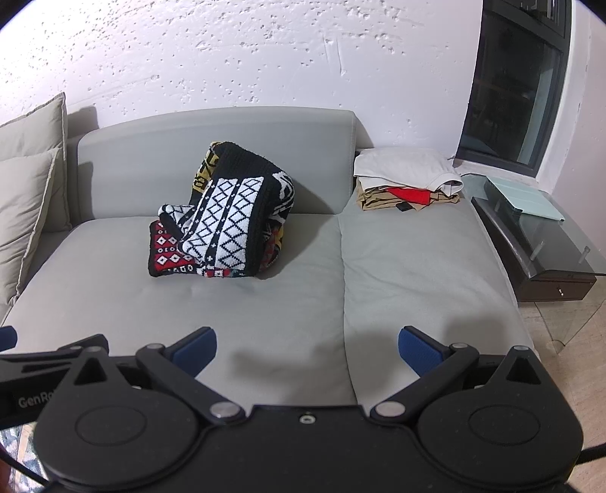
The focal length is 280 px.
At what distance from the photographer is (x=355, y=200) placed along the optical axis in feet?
2.167

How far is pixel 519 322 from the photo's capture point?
0.368m

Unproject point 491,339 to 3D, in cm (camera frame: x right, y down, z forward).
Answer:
(27.1, 11.9, 34.6)

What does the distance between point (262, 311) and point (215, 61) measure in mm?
674

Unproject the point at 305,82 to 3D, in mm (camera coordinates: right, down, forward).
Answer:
(-9, -471, 653)

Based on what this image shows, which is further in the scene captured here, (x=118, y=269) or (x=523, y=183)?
(x=523, y=183)

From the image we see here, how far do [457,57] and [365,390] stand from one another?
2.760 feet

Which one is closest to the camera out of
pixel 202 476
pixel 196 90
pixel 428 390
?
pixel 202 476

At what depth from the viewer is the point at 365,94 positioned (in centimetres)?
66.5

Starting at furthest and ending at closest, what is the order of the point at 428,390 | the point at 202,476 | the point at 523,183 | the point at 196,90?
the point at 523,183, the point at 196,90, the point at 428,390, the point at 202,476

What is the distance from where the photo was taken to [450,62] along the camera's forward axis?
57.7 cm

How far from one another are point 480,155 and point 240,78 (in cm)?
82.1

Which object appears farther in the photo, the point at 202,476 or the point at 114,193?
the point at 114,193

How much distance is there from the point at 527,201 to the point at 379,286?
67.1 centimetres

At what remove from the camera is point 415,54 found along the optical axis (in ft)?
1.890

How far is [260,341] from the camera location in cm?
40.1

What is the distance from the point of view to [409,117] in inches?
27.31

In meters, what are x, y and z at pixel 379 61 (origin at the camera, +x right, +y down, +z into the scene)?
(0.186, -0.525, 0.603)

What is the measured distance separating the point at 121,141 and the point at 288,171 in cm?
50.8

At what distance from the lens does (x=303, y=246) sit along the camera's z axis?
57.7 cm

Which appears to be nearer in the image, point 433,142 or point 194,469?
point 194,469

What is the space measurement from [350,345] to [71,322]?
515 millimetres

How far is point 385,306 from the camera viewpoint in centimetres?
44.0
